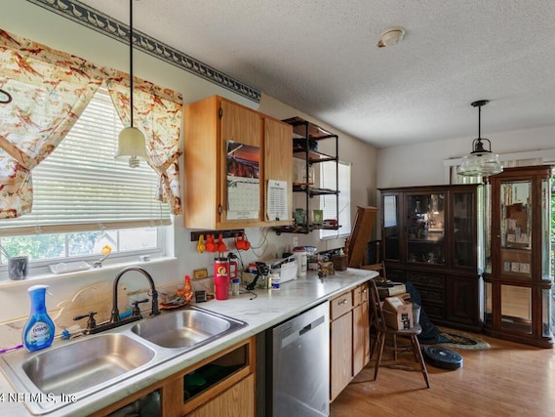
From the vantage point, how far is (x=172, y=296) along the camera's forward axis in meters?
1.81

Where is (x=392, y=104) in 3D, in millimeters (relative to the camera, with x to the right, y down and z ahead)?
(1075, -973, 2756)

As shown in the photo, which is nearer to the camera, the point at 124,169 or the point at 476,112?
the point at 124,169

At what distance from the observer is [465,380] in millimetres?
2519

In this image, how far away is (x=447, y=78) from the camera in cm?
223

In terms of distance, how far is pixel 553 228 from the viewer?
173 inches

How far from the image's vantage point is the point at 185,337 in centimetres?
164

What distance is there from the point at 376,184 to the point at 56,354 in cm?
433

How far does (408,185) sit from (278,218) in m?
2.93

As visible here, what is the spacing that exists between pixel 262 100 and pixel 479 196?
2.84 meters

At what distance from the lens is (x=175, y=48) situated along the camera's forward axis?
6.11 ft

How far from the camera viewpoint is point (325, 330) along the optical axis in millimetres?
1963

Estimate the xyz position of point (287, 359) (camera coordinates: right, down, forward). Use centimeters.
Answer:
(5, 83, 164)

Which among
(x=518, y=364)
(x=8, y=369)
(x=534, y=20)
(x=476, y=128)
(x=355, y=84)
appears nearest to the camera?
(x=8, y=369)

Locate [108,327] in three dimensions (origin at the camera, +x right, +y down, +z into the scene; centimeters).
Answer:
(-80, 57, 142)

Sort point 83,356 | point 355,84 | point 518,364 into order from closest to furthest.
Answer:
1. point 83,356
2. point 355,84
3. point 518,364

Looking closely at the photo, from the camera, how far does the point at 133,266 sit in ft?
5.32

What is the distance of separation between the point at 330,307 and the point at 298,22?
1.75m

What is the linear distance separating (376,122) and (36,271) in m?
3.21

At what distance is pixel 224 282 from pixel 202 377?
60 centimetres

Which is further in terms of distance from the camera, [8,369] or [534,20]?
[534,20]

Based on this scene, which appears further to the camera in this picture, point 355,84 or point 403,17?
point 355,84

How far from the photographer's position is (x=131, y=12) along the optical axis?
138 centimetres
